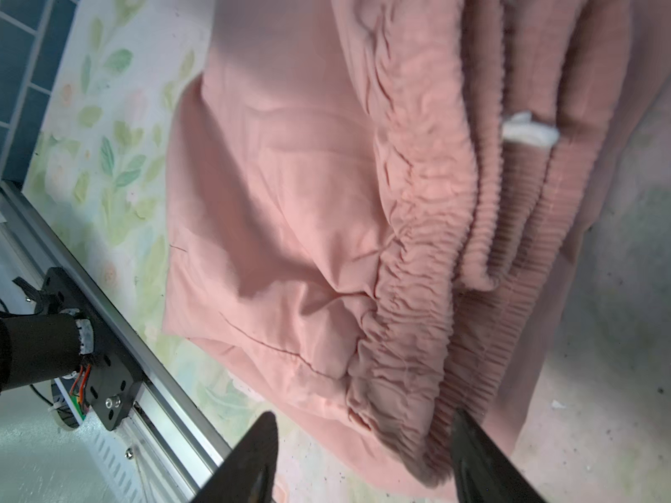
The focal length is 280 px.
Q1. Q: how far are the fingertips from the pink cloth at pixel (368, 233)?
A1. 8 cm

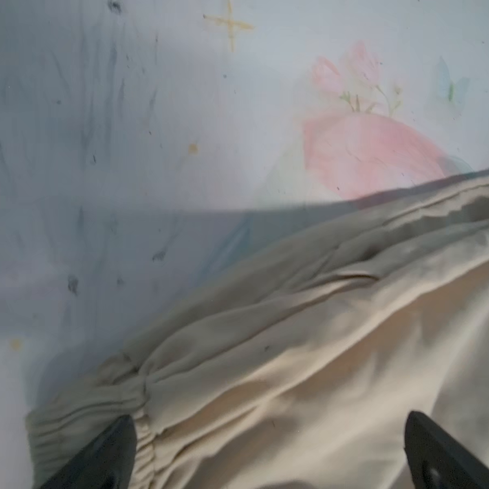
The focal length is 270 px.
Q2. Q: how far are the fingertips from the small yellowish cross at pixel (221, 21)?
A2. 20 cm

